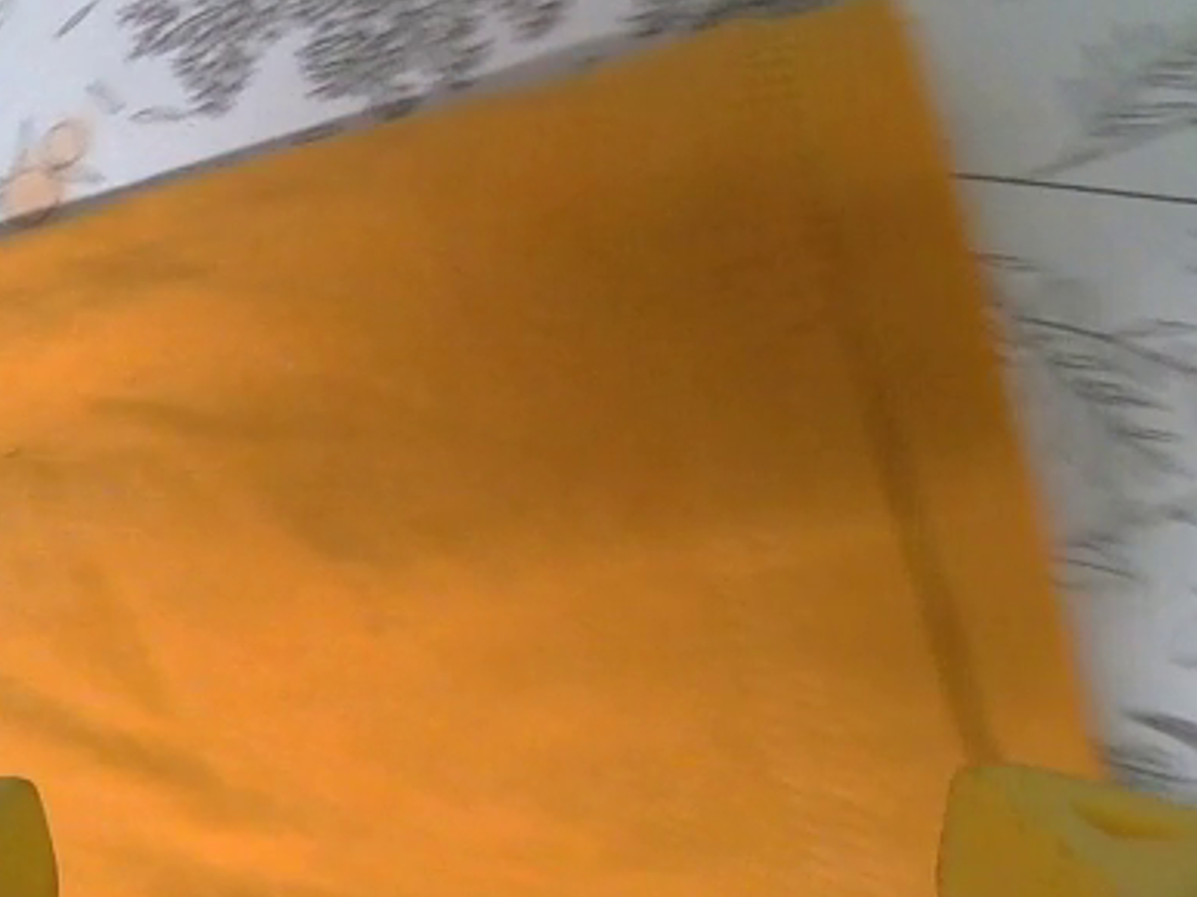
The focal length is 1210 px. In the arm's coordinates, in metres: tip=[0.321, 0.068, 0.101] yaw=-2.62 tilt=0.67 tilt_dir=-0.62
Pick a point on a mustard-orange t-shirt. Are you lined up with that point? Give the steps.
Mustard-orange t-shirt: at (354, 530)
Spot straight below the gripper: (657, 718)
Error right in the image ≈ -0.043 m
Error up in the image ≈ 0.025 m
Image right, in the arm's axes = (cos(yaw), sin(yaw)) = (cos(-2.62), sin(-2.62)) = (-0.867, -0.498)
Image up, in the arm's axes = (-sin(yaw), cos(yaw)) = (0.498, -0.867)
Move = error right × image right + error up × image up = -0.043 × (-0.867, -0.498) + 0.025 × (0.498, -0.867) = (0.050, 0.000) m
Goal = tip + move = (0.321, 0.068) + (0.050, 0.000) = (0.371, 0.068) m
Length of the move = √(0.050² + 0.000²) = 0.050 m
Lined up (within 0.02 m)? 0.050 ≥ 0.02, so no
